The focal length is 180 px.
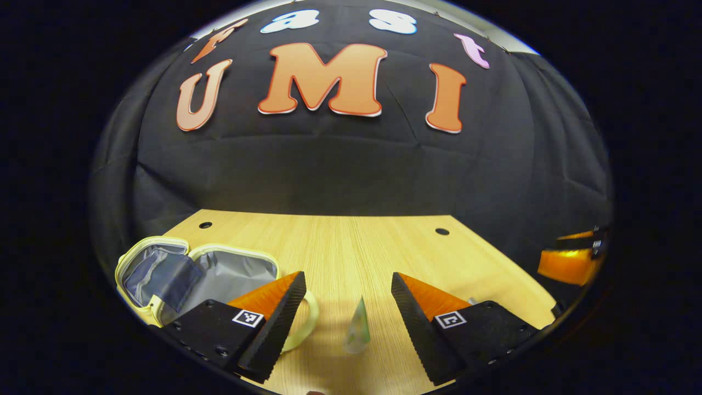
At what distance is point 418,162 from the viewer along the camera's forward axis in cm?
57.7

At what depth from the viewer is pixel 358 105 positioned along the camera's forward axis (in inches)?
18.07

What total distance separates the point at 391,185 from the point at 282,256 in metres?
0.444

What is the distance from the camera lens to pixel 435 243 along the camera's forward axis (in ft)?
1.626

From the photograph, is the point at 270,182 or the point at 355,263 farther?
the point at 270,182

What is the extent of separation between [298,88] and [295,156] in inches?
9.95

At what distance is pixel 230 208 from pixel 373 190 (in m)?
0.589

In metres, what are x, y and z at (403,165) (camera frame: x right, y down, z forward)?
(0.187, -0.136, 0.579)

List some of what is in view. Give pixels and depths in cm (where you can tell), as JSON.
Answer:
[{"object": "suitcase", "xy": [198, 272]}, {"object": "worktop", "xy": [351, 241], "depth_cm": 51.3}, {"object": "skin care tube", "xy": [357, 326]}]

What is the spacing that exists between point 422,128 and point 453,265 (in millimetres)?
501

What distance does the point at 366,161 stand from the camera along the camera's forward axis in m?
0.562

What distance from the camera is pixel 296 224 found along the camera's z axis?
0.585 meters

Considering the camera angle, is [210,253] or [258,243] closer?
[210,253]

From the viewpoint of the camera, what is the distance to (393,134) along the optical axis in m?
0.523

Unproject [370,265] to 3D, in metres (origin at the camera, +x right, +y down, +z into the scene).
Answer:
(0.052, 0.184, 0.406)

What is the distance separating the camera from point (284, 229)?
551 mm

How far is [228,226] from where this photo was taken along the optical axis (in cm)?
52.1
